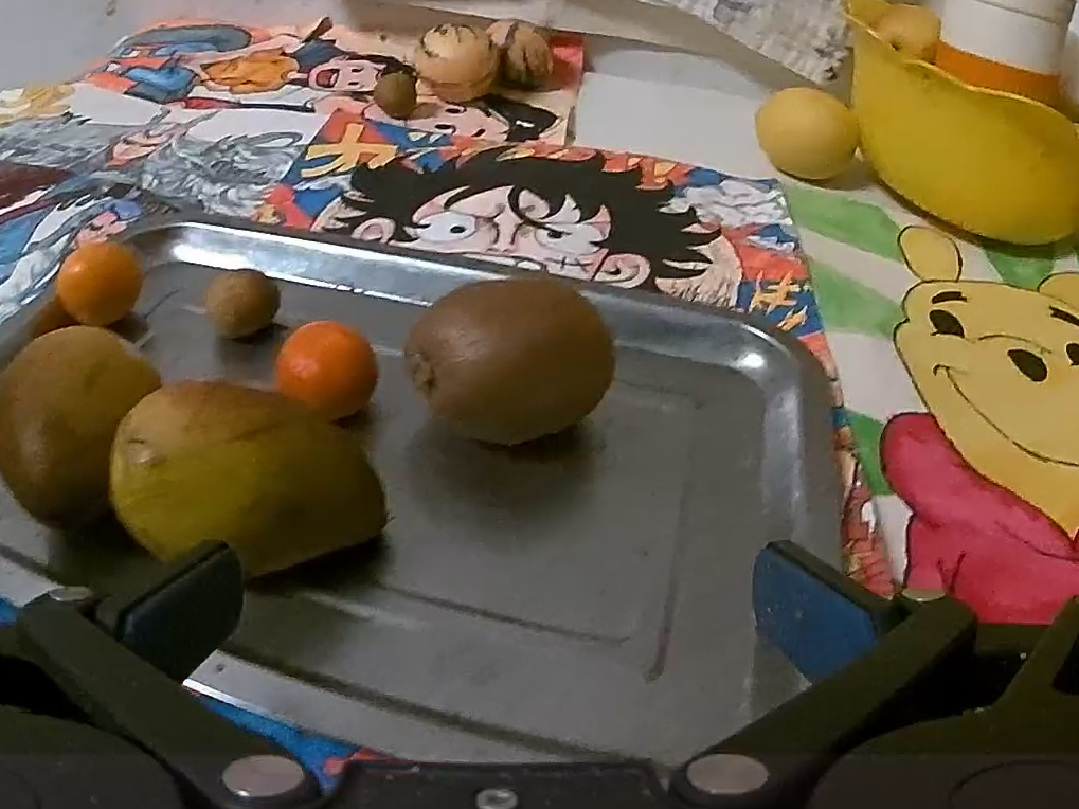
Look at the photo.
Operator: Sorting items by how far they are from the camera, farthest first, does the yellow fruit located at <808, 131> come after the kiwi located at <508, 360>?
Robot: no
Operator: To centre the yellow bowl located at <996, 164> in view, should the wrist camera pan right or left?
Robot: right
Operator: To approach the kiwi from the side facing the yellow fruit located at <808, 131>, do I come in from the left or right, in the camera view?
Robot: right
Operator: Held up as a printed transparency and seen from its printed side, which side of the kiwi would the yellow fruit located at <808, 131> be on, left or right?
Robot: right
